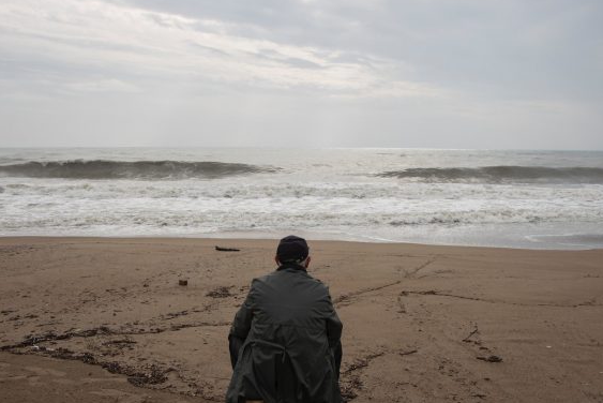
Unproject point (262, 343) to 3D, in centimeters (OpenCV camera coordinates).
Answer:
(-24, 87, 294)

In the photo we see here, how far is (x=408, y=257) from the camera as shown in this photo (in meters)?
8.68

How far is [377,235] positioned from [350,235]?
2.13 ft

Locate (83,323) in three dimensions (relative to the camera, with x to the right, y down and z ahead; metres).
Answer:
(-2.46, 1.37, 5.42)

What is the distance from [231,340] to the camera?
10.6 feet

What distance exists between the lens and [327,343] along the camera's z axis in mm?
3093

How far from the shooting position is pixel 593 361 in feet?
14.8

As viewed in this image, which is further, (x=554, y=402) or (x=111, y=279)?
(x=111, y=279)

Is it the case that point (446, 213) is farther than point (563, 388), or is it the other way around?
point (446, 213)

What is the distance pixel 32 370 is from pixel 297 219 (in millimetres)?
9700

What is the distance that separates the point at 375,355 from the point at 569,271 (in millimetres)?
4840

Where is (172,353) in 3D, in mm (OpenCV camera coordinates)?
(-1234, 1455, 4619)

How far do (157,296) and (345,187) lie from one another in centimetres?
1570

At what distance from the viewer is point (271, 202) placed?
17.0m

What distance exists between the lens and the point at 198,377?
162 inches

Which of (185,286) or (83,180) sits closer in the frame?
(185,286)

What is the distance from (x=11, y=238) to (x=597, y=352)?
11.0m

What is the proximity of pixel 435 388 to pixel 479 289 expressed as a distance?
3108mm

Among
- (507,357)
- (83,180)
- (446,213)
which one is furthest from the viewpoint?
(83,180)

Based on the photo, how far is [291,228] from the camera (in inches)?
485

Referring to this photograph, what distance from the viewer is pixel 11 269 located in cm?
756

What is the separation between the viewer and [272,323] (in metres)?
2.95

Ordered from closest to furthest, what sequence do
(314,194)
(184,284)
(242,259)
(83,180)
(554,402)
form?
(554,402) → (184,284) → (242,259) → (314,194) → (83,180)
